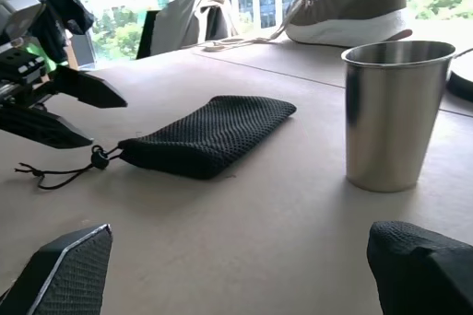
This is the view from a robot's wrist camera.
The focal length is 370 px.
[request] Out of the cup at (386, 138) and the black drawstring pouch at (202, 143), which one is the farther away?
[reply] The black drawstring pouch, I'd say.
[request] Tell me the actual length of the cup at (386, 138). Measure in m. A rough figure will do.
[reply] Around 0.10 meters, longest side.
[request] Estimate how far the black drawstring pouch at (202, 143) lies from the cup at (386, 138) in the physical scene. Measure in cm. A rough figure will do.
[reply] Best guess: 15 centimeters.
